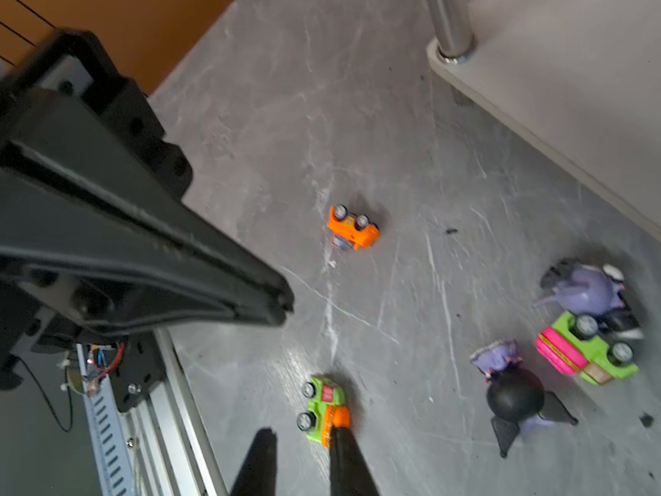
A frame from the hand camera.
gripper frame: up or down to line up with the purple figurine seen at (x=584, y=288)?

down

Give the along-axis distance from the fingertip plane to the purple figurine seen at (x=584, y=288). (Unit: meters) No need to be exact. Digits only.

0.15

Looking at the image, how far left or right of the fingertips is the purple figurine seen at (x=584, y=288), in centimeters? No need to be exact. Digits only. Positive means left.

-18

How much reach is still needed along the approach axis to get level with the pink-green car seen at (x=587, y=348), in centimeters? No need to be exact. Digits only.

13

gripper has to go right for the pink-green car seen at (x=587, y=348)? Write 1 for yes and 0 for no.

1

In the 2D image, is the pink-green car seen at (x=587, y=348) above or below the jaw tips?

above

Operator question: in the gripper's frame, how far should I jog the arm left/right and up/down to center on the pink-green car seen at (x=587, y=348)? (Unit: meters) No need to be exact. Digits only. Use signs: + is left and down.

(-0.19, 0.10)

